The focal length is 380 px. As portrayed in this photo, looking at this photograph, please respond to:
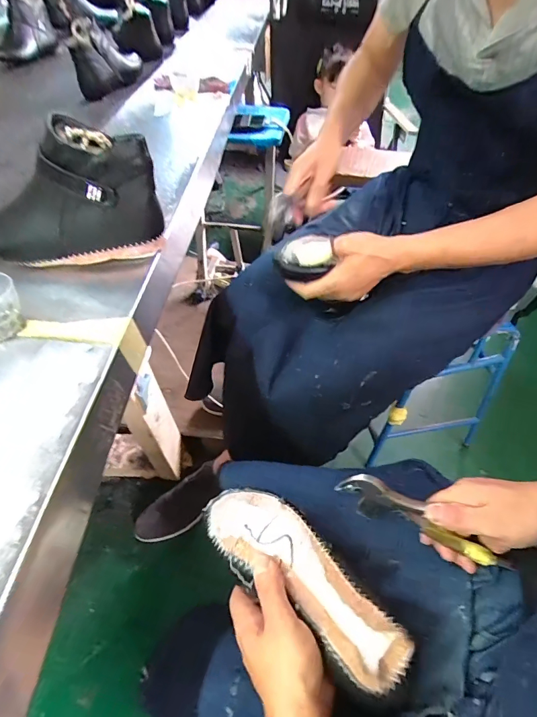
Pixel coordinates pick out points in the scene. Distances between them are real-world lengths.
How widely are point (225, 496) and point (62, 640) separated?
2.107 feet

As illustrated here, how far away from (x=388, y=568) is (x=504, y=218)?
1.414 feet

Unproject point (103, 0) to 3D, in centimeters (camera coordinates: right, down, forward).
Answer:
(-71.5, -156.8, 182.0)

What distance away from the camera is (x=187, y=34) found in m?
1.493

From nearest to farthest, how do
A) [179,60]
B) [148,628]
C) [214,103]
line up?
[148,628]
[214,103]
[179,60]

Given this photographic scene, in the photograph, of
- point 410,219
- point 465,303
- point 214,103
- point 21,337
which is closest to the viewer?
point 21,337

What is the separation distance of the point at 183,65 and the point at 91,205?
149.3 cm

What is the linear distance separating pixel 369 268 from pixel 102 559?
2.687 feet

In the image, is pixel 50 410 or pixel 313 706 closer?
pixel 313 706

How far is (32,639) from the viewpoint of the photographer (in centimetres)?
27.7

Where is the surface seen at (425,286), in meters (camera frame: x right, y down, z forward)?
(0.254, -0.113, 0.599)

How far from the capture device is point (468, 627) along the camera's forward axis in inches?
12.91

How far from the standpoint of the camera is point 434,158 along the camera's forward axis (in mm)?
567

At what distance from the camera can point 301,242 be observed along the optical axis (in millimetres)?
542

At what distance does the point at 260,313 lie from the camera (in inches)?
25.36

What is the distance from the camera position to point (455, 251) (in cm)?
48.1

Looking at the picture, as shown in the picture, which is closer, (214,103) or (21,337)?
(21,337)

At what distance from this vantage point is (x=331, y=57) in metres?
1.495

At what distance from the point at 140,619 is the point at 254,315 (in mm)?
702

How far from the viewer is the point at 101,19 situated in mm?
1410

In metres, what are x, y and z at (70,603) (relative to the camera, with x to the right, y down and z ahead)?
(-0.400, 0.502, 0.794)

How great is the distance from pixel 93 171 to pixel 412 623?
57.2 cm

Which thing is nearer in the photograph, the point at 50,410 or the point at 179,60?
the point at 50,410
